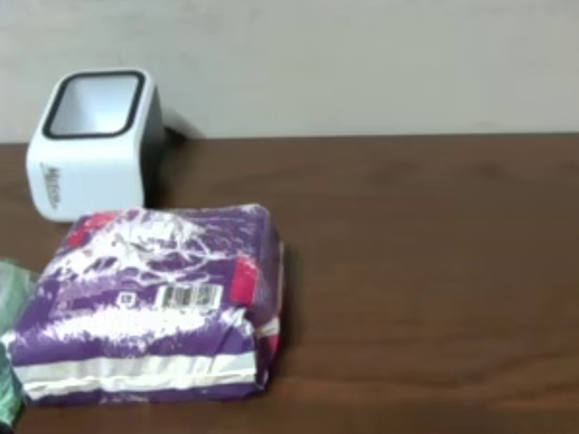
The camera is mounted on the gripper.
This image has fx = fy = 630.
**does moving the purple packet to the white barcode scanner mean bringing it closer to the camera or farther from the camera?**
Farther

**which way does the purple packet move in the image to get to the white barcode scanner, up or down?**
Up

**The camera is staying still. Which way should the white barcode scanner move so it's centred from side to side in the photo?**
Right

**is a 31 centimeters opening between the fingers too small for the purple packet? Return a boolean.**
False

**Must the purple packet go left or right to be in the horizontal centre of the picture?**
Right

